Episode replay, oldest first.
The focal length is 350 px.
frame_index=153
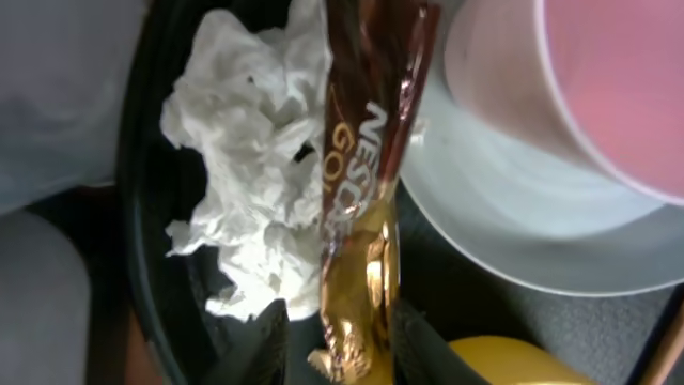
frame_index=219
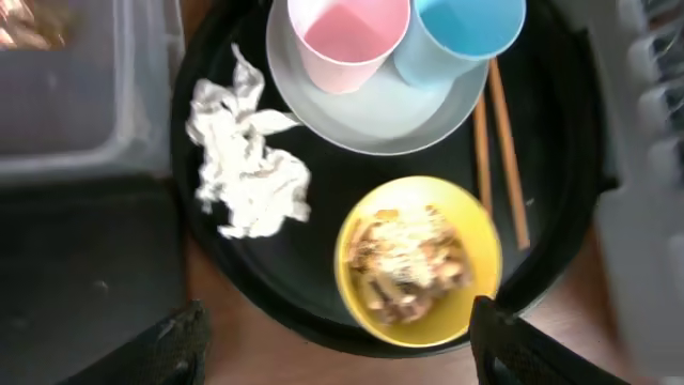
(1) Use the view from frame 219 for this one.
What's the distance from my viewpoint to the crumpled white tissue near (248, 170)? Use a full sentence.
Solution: The crumpled white tissue near (248, 170) is at a depth of 263 millimetres.
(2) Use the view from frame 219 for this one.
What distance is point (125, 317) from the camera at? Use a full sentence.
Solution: The distance from the camera to point (125, 317) comes out to 263 millimetres.
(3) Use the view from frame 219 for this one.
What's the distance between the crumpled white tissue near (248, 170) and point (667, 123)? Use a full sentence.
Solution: Taking depth into account, the crumpled white tissue near (248, 170) and point (667, 123) are 315 millimetres apart.
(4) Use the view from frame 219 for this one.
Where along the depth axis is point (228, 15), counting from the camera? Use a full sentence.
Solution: Looking through the camera, point (228, 15) is about 288 millimetres away.
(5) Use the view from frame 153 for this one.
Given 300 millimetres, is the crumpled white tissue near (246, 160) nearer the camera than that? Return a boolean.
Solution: true
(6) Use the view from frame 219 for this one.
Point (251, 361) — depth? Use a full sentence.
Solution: Relative to the camera, point (251, 361) sits at a depth of 276 millimetres.
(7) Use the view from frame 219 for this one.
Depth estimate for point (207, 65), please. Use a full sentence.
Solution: Measured from the camera, point (207, 65) is 287 millimetres away.
